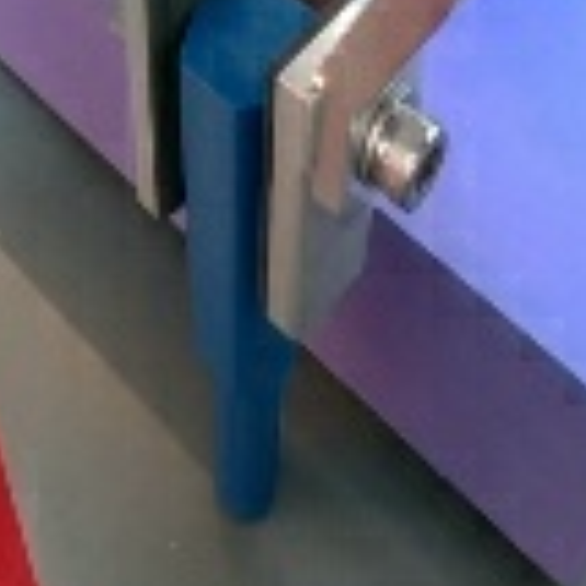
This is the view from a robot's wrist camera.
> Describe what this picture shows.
A blue upright piece sits between metal plates, one with a bolt in it, in front of a purple-blue surface and above a grey surface, with a bit of red in the corner.
> For this image, determine the depth of point (336, 555).
~20.2cm
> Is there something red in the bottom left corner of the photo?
Yes, there is
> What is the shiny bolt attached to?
The metal plate on the right
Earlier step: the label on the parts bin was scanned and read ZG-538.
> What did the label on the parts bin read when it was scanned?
ZG-538
